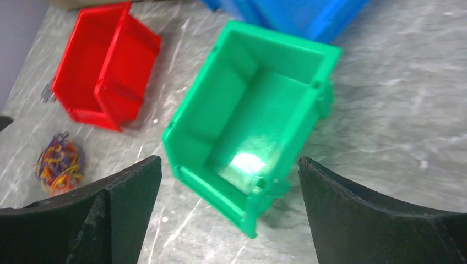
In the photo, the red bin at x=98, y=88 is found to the left of the gripper.
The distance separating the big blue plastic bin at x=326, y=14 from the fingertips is 175 mm.
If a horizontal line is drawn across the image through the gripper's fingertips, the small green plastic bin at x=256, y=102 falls above it.
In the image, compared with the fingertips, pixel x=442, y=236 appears lower.
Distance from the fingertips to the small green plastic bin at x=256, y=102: 159 mm.
